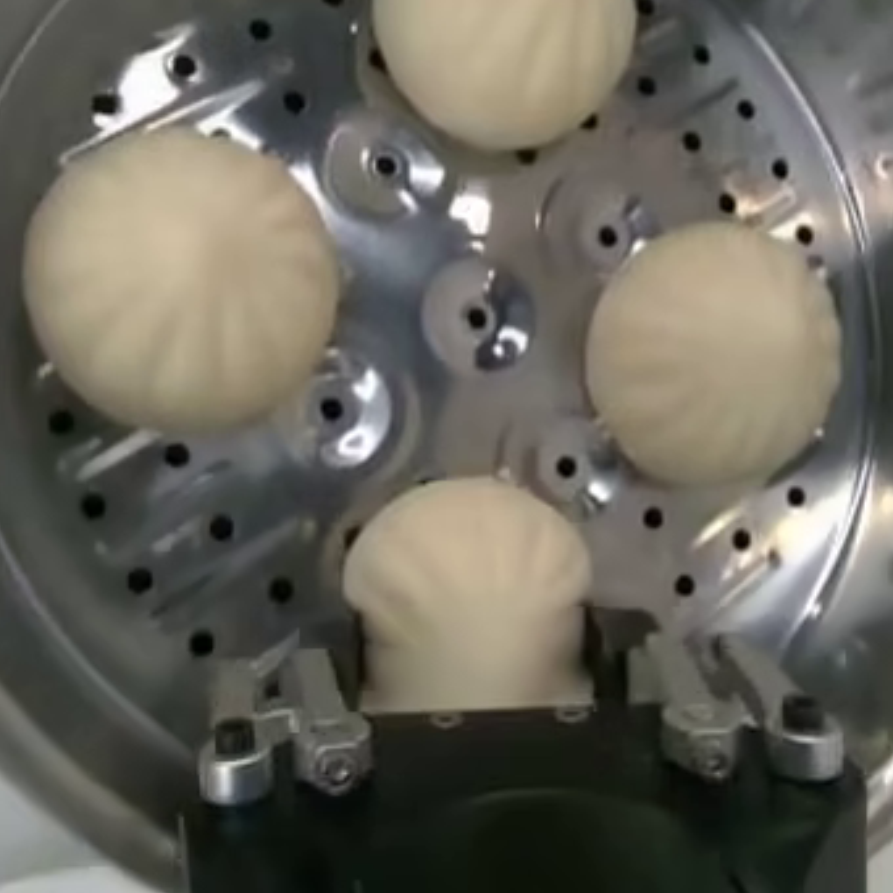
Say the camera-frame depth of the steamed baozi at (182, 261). It's roughly 7.0in from the lens.
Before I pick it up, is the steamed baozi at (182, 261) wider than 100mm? nope
